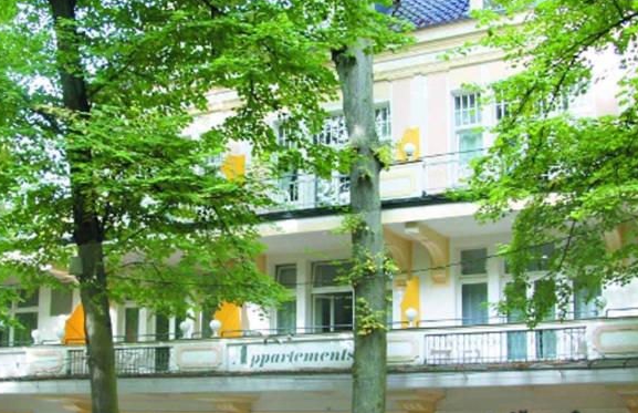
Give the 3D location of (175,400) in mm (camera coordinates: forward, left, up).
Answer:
(23356, 3219, -4338)

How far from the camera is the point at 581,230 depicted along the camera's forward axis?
16040 mm

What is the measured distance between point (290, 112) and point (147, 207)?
2.77 metres

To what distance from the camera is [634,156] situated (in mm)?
13428

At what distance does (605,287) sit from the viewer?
17.2 metres

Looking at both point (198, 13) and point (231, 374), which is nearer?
point (198, 13)

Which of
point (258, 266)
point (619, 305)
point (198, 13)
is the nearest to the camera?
point (198, 13)

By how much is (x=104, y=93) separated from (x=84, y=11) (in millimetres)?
2351

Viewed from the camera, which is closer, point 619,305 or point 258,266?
point 619,305

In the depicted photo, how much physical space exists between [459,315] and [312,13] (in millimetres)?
8303

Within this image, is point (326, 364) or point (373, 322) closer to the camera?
point (373, 322)

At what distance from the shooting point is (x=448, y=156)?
2069 cm

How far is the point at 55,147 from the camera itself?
14254mm

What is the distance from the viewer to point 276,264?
23.2 meters

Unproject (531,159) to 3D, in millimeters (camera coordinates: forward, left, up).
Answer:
(15068, -2977, 649)

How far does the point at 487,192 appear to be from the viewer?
51.1ft

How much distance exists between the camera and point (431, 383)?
19.3 meters

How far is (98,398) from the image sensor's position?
1462 centimetres

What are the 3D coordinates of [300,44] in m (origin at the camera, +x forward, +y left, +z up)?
(13.69, 0.25, 2.09)

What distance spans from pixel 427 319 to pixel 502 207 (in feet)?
18.3

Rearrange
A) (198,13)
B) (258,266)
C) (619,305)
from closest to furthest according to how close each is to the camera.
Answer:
(198,13) → (619,305) → (258,266)

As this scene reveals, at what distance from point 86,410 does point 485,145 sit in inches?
451

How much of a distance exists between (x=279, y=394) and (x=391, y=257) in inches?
155
